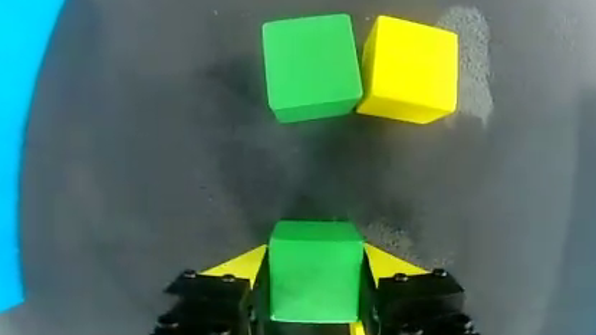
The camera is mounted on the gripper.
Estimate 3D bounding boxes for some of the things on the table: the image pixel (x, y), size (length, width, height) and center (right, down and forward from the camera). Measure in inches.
1. yellow cube: [410, 71], [1.2, 1.2, 1.1], [1.4, -1.2, 3.9] in

